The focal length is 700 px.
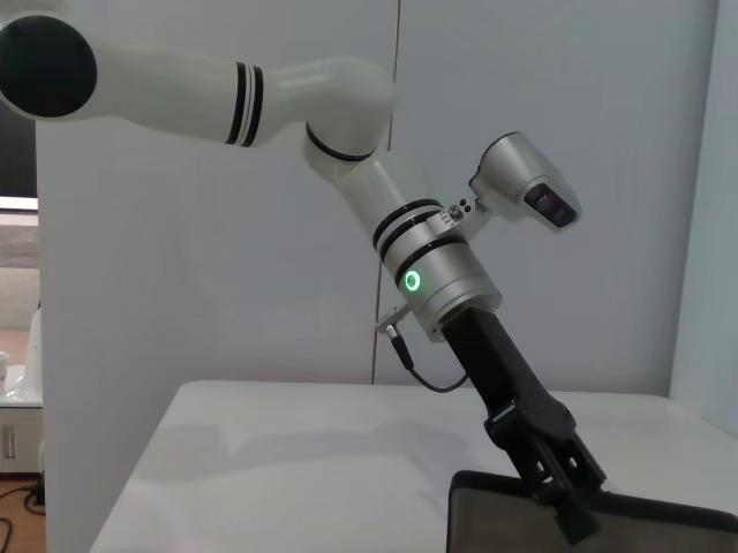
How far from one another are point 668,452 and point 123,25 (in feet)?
2.33

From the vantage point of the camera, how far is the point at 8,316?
3203mm

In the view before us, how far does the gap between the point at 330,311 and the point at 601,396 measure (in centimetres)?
35.0

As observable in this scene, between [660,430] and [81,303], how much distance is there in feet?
2.15

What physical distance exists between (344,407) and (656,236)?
1.408 feet

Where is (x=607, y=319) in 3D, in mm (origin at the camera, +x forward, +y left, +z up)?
(865, -284, -51)

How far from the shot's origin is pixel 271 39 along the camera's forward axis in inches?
29.89

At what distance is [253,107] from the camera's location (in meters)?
0.46

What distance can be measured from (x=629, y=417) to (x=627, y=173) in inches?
11.23

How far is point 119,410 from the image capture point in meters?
0.82

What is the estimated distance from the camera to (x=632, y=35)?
31.58 inches

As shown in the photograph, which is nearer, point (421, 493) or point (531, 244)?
point (421, 493)

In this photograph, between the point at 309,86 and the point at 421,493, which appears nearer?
the point at 309,86

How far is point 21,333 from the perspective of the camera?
3.03m

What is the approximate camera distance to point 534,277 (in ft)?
2.77

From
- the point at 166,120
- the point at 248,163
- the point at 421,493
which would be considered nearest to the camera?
the point at 166,120

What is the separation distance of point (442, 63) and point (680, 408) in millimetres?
494

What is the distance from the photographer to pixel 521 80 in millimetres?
799

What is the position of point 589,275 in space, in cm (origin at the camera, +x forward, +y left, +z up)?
(85.2, -25.9, 0.4)

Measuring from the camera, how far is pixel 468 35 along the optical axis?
783mm

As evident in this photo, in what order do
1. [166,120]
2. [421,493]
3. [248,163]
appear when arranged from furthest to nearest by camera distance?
1. [248,163]
2. [421,493]
3. [166,120]

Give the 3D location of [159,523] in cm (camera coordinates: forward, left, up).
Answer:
(50.0, 15.4, -17.4)

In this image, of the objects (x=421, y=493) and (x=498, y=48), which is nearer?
(x=421, y=493)
